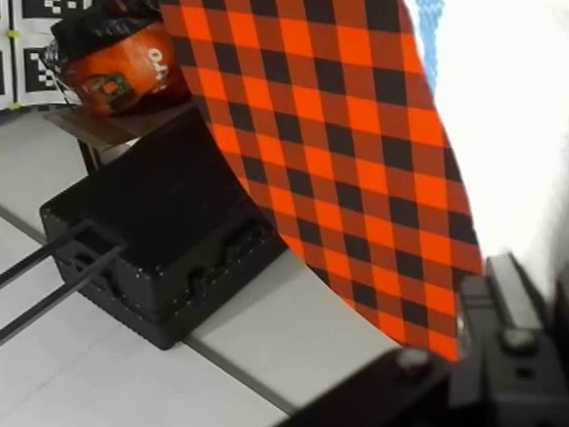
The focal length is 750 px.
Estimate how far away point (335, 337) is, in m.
1.915
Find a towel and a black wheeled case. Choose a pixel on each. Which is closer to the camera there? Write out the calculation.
Towel: at (551, 38), depth ≈ 16.6 cm
Black wheeled case: at (161, 232), depth ≈ 178.0 cm
Comparison: 16.6 < 178.0
Closer: towel
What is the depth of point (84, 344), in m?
1.824
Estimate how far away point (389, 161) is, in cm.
85.0
